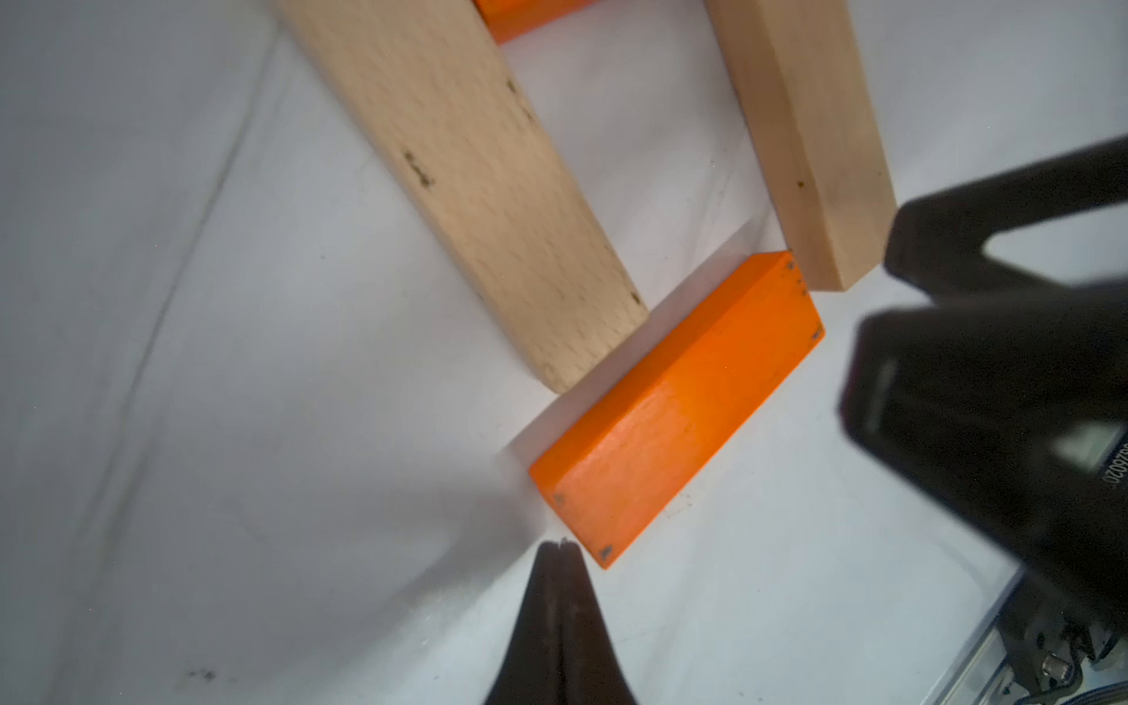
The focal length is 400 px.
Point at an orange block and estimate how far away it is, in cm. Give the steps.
Location: (648, 436)
Edges: (565, 521), (806, 288)
Size in pixels = √((806 − 565)² + (521 − 288)²) = 335 px
Real size ≈ 8.7 cm
Depth = focal length × real size / size in pixels = 400 × 8.7 / 335 = 10.4 cm
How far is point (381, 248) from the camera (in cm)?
8.4
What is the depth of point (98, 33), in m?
0.07
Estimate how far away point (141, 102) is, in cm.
6.9
